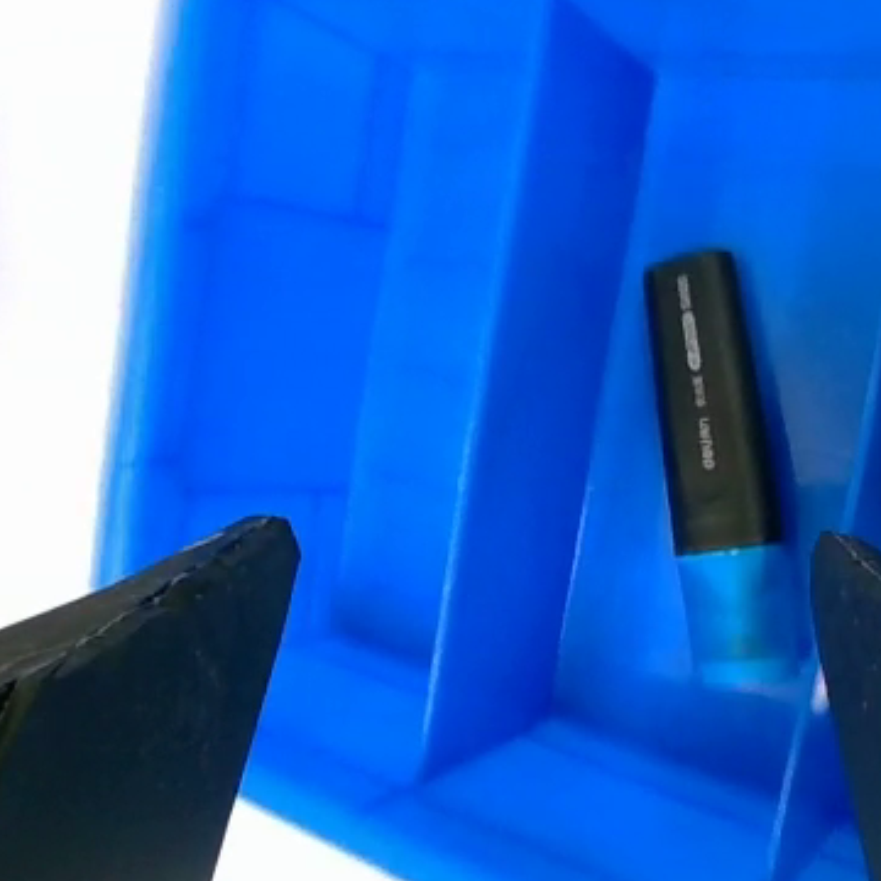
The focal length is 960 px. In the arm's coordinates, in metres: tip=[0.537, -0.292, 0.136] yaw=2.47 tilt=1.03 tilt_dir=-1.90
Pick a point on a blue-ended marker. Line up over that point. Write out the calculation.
Blue-ended marker: at (735, 566)
Spot straight below the gripper: (744, 537)
Offset right in the image ≈ -0.002 m
Offset up in the image ≈ -0.007 m
Image right, in the arm's axes = (cos(yaw), sin(yaw)) = (cos(2.47), sin(2.47)) = (-0.783, 0.622)
Image up, in the arm's axes = (-sin(yaw), cos(yaw)) = (-0.622, -0.783)
Move = offset right × image right + offset up × image up = -0.002 × (-0.783, 0.622) + (-0.007) × (-0.622, -0.783) = (0.006, 0.004) m
Target = tip + move = (0.537, -0.292) + (0.006, 0.004) = (0.543, -0.288) m
Length of the move = √(0.006² + 0.004²) = 0.007 m
Lined up before moving (within 0.02 m)? 0.007 < 0.02, so yes
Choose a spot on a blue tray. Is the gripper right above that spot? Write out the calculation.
Blue tray: at (441, 121)
Spot straight below the gripper: (744, 537)
Offset right in the image ≈ -0.095 m
Offset up in the image ≈ 0.120 m
Image right, in the arm's axes = (cos(yaw), sin(yaw)) = (cos(2.47), sin(2.47)) = (-0.783, 0.622)
Image up, in the arm's axes = (-sin(yaw), cos(yaw)) = (-0.622, -0.783)
Move = offset right × image right + offset up × image up = -0.095 × (-0.783, 0.622) + 0.120 × (-0.622, -0.783) = (0.000, -0.153) m
Target = tip + move = (0.537, -0.292) + (0.000, -0.153) = (0.537, -0.445) m
Length of the move = √(0.000² + (-0.153)²) = 0.153 m
Lined up (within 0.02 m)? 0.153 ≥ 0.02, so no
